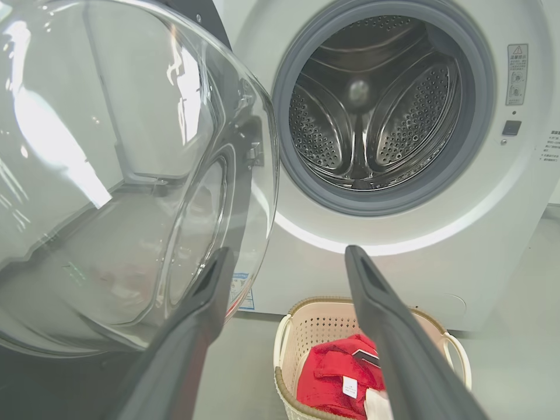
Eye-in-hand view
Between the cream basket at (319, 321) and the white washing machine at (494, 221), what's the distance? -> 35.0 centimeters
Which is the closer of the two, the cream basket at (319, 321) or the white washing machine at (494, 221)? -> The white washing machine
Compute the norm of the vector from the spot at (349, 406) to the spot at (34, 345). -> 42.8 centimeters
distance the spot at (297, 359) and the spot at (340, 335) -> 9.5 centimeters
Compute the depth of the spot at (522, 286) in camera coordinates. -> 74.4 centimeters
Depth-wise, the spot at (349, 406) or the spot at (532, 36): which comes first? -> The spot at (532, 36)
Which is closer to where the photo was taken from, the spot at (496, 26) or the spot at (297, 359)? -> The spot at (496, 26)
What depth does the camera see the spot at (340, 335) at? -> 56.1 centimeters
